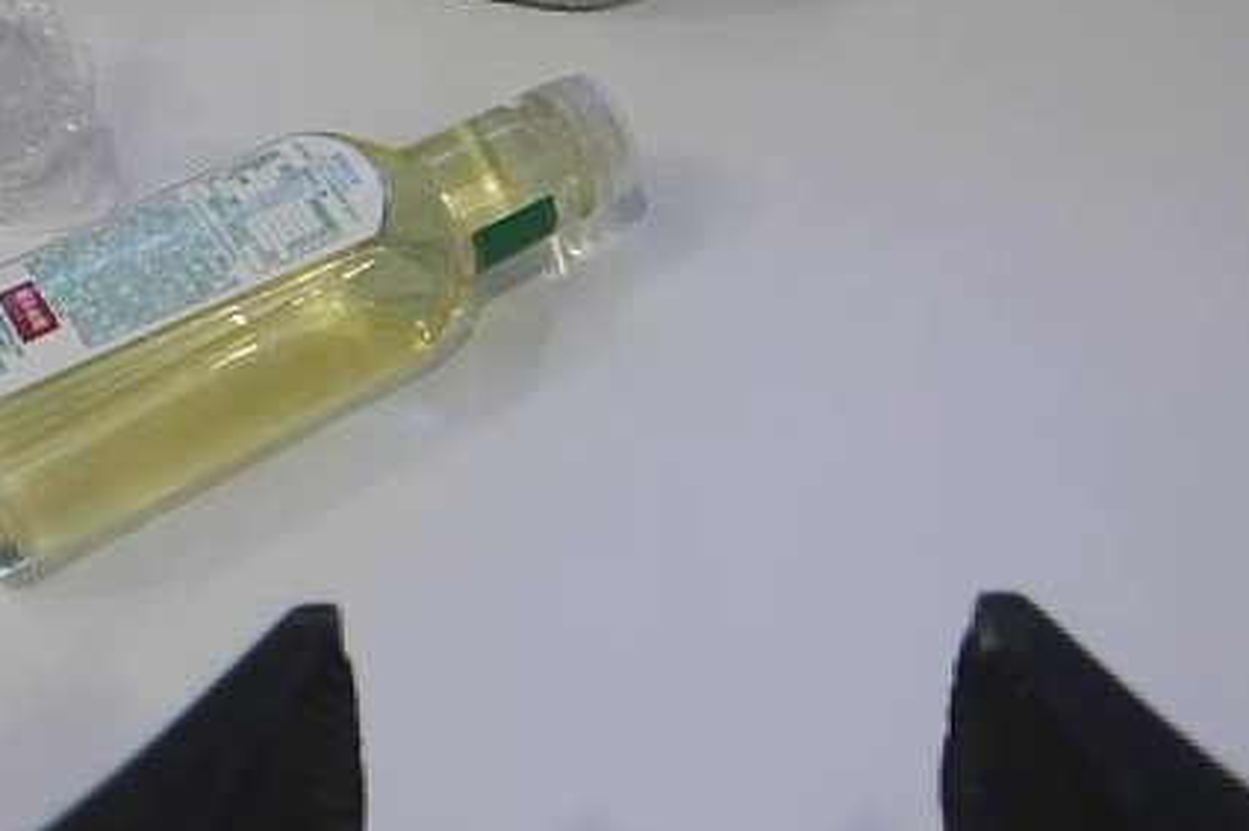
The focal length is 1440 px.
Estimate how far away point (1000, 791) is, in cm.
10.5
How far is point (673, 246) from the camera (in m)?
0.445
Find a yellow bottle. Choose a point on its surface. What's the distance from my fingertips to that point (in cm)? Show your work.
Where the fingertips would meet: pixel (648, 640), depth: about 12.1 cm
Yellow bottle: pixel (116, 369), depth: about 34.0 cm
Ahead = object depth - fingertip depth = 34.0 - 12.1 = 21.9 cm
Right of the fingertips: about -12.7 cm
Down from the fingertips: about -1.8 cm
Straight-line distance = sqrt(ahead^2 + right^2 + down^2) = sqrt(21.9^2 + (-12.7)^2 + (-1.8)^2) = 25.4 cm
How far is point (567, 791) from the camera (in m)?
0.341
